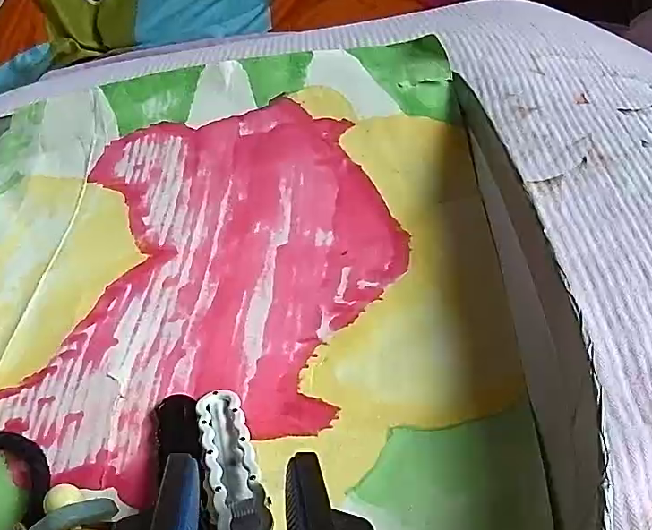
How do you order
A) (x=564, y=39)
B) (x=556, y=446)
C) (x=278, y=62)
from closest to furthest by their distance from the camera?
1. (x=556, y=446)
2. (x=278, y=62)
3. (x=564, y=39)

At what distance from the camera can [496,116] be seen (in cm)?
25.8

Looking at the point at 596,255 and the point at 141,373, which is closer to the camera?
the point at 141,373

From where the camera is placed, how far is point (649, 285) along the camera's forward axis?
0.176 meters

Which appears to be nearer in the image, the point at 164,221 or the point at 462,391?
the point at 462,391

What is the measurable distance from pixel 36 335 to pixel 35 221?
82mm

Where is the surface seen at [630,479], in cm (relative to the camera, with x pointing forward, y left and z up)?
(12.5, -8.6, -5.4)

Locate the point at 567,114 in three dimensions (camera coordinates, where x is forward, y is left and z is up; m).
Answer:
(0.253, -0.124, 0.078)

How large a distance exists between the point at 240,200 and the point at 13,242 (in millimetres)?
112

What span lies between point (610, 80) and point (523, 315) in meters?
0.195

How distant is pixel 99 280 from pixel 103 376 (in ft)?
0.175

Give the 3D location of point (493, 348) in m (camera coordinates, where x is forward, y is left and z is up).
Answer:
(0.163, -0.052, -0.024)

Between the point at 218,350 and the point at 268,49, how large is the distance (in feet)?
0.772

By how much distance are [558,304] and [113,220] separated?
0.615 feet

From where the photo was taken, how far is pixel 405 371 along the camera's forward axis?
162 millimetres

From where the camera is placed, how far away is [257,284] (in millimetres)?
198

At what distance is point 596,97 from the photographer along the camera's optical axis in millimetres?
261

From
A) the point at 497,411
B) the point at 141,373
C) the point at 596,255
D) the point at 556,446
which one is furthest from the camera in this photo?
the point at 596,255

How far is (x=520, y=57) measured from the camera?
28.8cm

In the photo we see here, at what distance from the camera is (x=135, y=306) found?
0.636 feet

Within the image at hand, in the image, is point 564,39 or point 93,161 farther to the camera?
point 564,39

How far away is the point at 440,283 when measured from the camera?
18.7 cm

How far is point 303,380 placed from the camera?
6.40 inches
